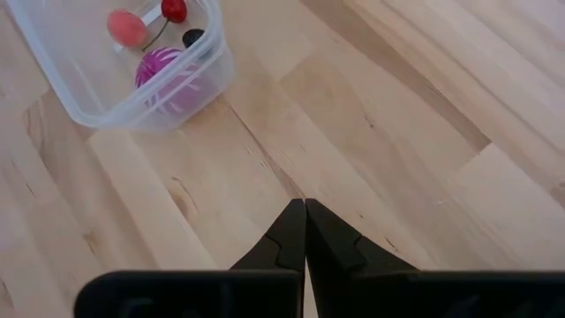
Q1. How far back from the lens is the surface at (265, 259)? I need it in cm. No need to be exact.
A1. 6 centimetres

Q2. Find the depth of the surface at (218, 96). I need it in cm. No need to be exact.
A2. 27 centimetres

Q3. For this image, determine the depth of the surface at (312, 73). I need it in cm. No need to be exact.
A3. 25 centimetres

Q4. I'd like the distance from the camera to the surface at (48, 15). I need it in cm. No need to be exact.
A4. 25 centimetres

